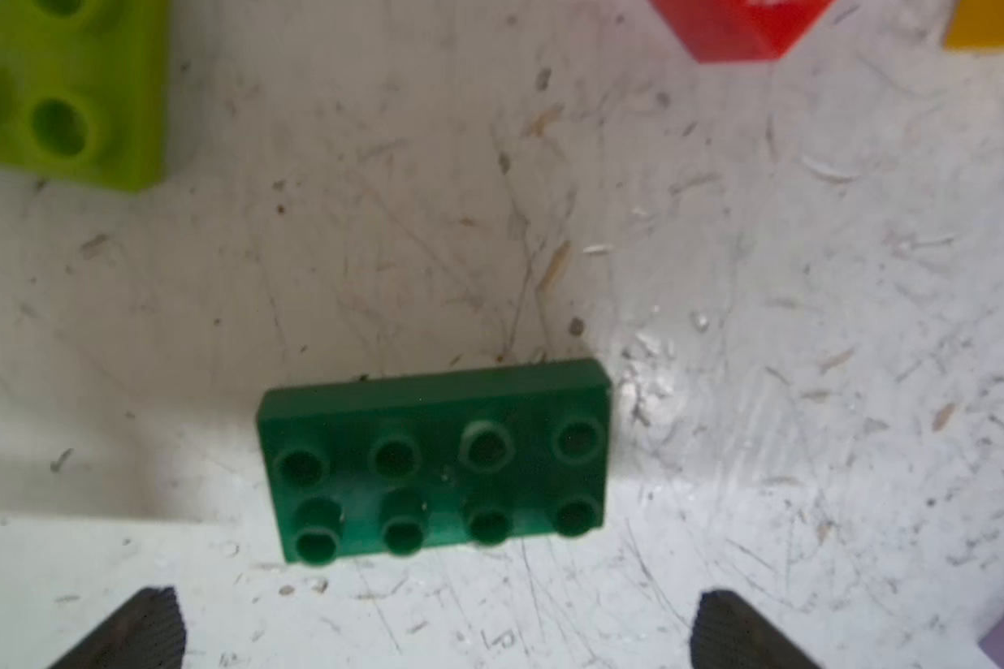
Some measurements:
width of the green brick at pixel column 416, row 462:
3.1 cm.
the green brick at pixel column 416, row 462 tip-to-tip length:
6.0 cm.
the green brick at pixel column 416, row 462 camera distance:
9.5 cm.
